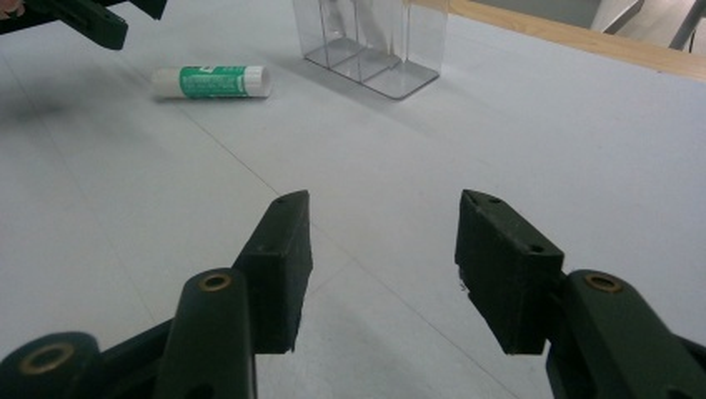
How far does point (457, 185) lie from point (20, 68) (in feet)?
1.500

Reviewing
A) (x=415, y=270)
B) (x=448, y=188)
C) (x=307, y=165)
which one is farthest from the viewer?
(x=307, y=165)

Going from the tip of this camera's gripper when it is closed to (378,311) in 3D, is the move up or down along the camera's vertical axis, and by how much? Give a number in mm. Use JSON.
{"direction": "down", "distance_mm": 46}

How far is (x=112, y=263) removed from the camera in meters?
0.198

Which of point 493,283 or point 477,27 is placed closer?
point 493,283

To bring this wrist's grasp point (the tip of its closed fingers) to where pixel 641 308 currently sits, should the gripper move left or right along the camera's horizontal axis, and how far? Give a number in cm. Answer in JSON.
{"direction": "right", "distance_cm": 4.0}

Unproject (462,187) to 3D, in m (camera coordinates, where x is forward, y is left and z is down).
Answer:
(0.220, -0.067, -0.007)

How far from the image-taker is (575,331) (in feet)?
0.204

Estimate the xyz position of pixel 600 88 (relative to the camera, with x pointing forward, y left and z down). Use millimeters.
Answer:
(283, -195, -87)

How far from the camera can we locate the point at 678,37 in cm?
129.9

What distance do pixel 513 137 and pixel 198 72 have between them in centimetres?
24.9

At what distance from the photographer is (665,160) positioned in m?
0.225

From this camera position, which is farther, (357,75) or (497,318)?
(357,75)

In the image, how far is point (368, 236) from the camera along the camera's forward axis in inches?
7.83

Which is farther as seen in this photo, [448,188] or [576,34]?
[576,34]

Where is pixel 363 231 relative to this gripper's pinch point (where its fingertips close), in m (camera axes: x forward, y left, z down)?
(0.089, 0.002, 0.012)

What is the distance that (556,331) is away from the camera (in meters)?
0.071

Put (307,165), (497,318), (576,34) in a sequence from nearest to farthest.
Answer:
(497,318) → (307,165) → (576,34)

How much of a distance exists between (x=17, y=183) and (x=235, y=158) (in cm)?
15.3

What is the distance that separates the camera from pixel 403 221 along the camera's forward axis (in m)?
0.205

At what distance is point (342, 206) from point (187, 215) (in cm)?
9.4

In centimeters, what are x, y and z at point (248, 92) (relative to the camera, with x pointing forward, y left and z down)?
(29.4, 8.4, -8.7)

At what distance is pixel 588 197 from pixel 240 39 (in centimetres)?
36.4

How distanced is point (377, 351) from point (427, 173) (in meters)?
0.116

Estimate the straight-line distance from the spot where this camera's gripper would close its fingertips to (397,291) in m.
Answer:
0.075

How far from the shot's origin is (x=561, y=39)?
1.272ft

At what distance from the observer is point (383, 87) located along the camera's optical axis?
292 millimetres
